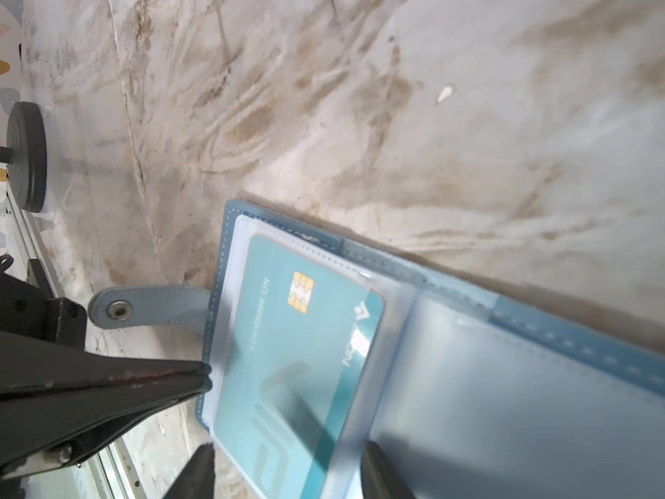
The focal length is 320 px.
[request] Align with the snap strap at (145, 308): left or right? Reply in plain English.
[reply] Left, I think.
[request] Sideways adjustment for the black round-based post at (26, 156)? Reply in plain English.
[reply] Roughly 26.7 cm to the left.
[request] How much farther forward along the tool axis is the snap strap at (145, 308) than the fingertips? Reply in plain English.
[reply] 5.5 cm.
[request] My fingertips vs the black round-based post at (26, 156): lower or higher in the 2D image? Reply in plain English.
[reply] The fingertips are lower in the 2D image.
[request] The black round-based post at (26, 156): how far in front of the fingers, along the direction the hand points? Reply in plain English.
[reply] 28.9 cm more.
